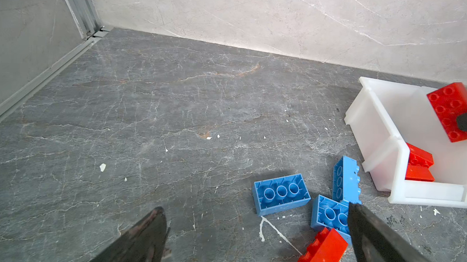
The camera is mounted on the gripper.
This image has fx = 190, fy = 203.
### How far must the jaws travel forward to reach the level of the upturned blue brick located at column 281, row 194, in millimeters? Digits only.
104

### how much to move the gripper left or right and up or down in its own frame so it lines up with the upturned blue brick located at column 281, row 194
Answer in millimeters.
29 to the right, 100 down

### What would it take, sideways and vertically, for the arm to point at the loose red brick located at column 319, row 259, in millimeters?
58 to the right, 107 down

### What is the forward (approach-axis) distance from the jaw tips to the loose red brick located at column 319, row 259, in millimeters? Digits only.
39

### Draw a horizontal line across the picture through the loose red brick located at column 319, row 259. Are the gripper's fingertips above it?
yes

